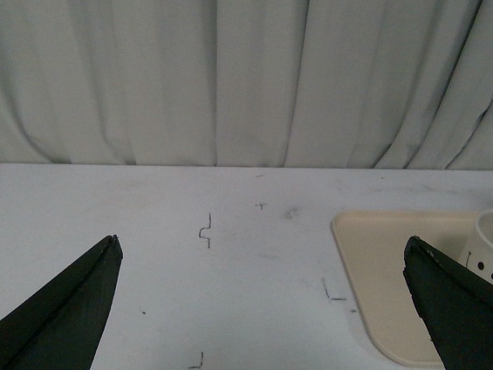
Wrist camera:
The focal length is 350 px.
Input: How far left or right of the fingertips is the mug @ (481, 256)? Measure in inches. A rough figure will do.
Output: right: 10 in
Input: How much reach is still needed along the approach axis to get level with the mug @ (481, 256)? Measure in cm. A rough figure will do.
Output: 18 cm
